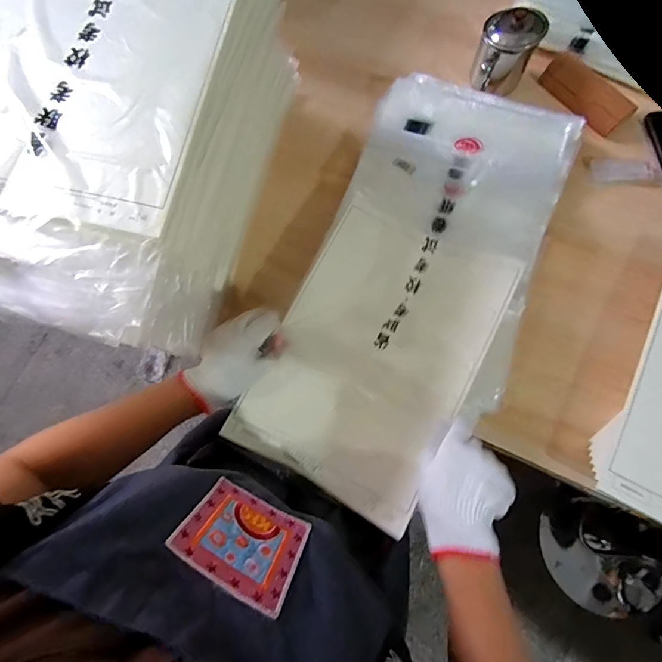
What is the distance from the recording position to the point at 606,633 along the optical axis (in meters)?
1.13

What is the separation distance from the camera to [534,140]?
24.30 inches

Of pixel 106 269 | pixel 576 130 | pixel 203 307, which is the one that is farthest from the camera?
pixel 576 130

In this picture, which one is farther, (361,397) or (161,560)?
(361,397)

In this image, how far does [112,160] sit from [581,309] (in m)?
0.63

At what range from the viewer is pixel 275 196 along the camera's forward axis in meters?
0.64

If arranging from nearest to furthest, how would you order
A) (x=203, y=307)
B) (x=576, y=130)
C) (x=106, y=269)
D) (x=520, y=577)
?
(x=106, y=269) → (x=203, y=307) → (x=576, y=130) → (x=520, y=577)

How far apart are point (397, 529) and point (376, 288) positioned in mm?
294

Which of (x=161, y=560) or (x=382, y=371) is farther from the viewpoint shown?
(x=382, y=371)

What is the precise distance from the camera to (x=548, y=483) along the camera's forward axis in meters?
1.26

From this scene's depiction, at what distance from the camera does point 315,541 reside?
0.30m

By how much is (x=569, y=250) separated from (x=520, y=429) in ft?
0.95

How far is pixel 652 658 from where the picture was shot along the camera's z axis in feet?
3.58

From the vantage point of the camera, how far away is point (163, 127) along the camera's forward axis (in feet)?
1.16

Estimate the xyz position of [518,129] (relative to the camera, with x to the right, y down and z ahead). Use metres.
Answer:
(0.291, -0.312, 0.623)

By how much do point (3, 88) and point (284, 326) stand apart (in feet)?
1.19

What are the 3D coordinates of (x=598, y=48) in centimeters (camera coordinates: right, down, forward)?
(44.5, -47.0, 66.9)

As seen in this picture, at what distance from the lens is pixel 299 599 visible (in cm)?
25.7

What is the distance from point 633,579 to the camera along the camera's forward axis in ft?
3.64

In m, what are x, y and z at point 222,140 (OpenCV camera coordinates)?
(-0.120, -0.211, 0.445)

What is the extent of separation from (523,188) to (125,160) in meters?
0.52

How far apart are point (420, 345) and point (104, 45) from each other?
1.508 feet

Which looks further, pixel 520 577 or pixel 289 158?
pixel 520 577
